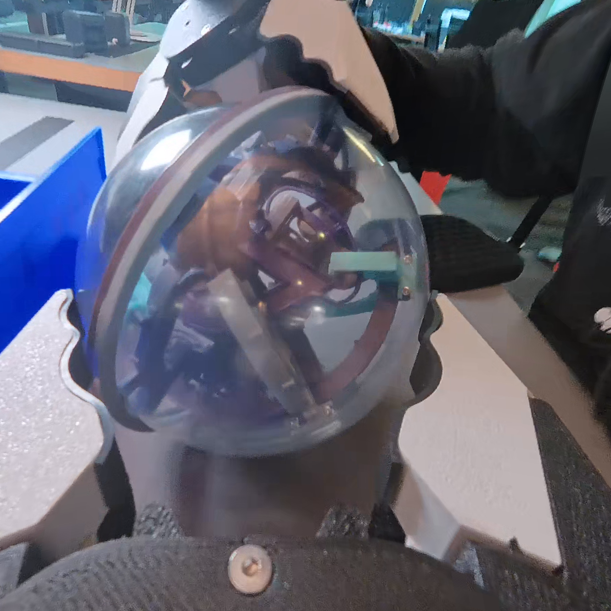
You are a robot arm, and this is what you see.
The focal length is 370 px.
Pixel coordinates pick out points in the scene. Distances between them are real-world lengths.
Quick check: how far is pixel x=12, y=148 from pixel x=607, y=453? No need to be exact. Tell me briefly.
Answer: roughly 0.68 metres
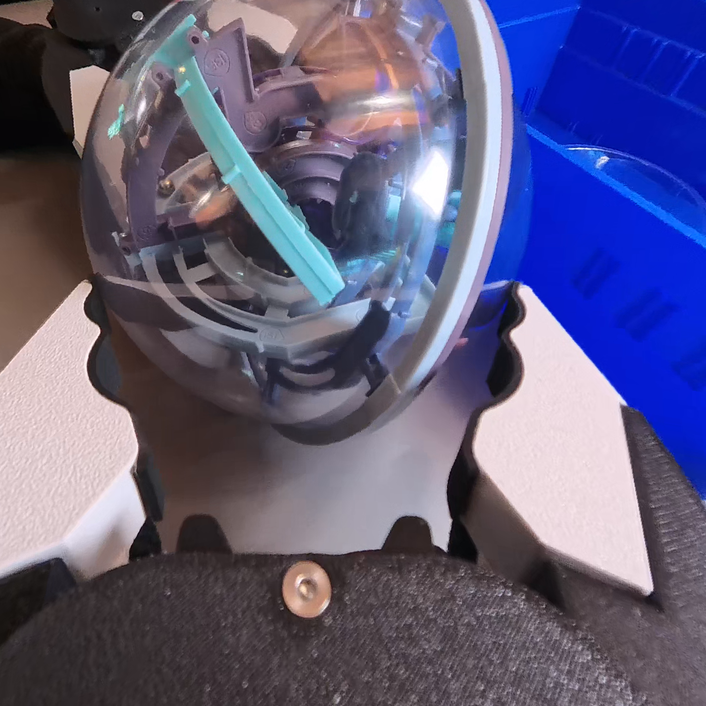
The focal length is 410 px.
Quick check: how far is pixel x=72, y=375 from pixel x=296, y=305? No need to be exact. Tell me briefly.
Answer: roughly 0.05 metres
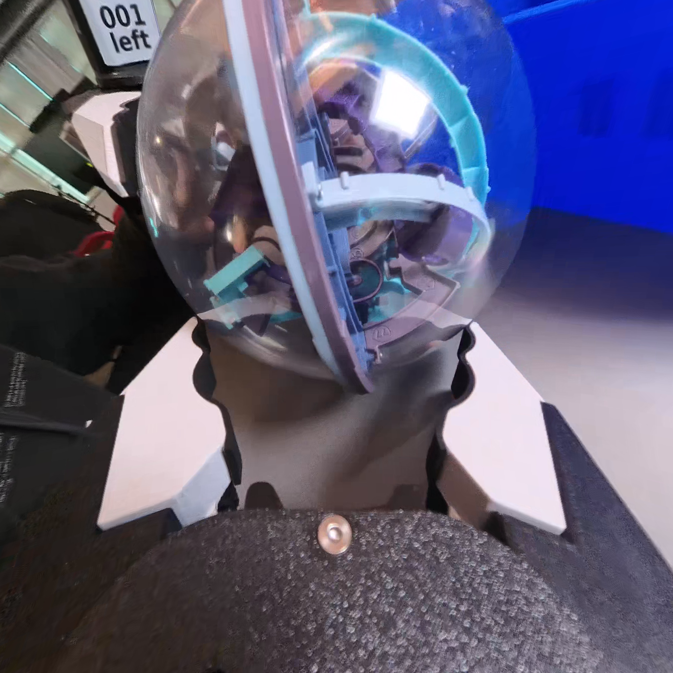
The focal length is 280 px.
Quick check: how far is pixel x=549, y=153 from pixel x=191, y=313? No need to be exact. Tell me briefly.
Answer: roughly 0.35 metres
